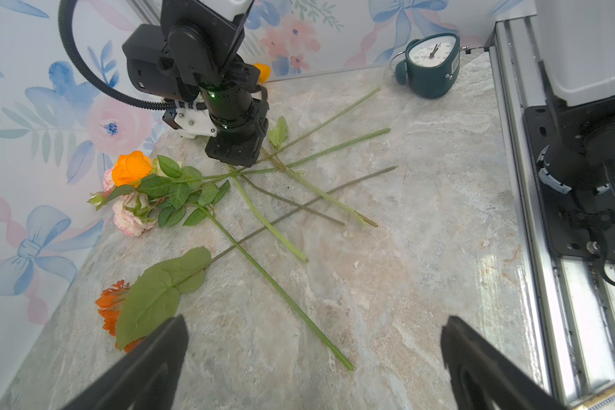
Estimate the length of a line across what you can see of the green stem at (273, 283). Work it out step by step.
True span ≈ 32.6 cm
Opposite edges: (203, 208), (353, 369)
Span in the image = √((353 − 203)² + (369 − 208)²) = 220 px
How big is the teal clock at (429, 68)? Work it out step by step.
True span ≈ 9.6 cm
Opposite edges: (422, 38), (436, 97)
Span in the image = √((436 − 422)² + (97 − 38)²) = 61 px
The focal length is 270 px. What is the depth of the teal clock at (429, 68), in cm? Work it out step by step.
Distance = focal length × true span ÷ span in the image = 270 × 9.6 ÷ 61 = 42.5 cm
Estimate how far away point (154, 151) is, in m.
0.632
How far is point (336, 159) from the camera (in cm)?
44.0
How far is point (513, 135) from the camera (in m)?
0.366
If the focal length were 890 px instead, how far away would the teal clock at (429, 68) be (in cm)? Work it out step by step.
Distance = focal length × true span ÷ span in the image = 890 × 9.6 ÷ 61 = 140.1 cm
